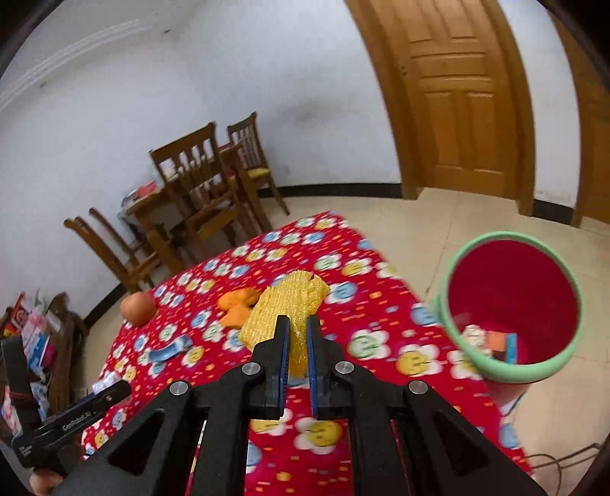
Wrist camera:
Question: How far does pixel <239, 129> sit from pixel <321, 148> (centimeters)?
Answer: Approximately 71.1 centimeters.

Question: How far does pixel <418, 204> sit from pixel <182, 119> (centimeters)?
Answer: Approximately 251.3 centimeters.

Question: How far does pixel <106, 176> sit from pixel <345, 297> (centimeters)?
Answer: Approximately 251.9 centimeters.

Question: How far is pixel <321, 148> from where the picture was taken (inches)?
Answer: Estimated at 70.1 inches.

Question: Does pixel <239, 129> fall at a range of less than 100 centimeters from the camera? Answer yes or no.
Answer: No

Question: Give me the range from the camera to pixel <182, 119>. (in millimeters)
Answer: Maybe 2055 millimeters.

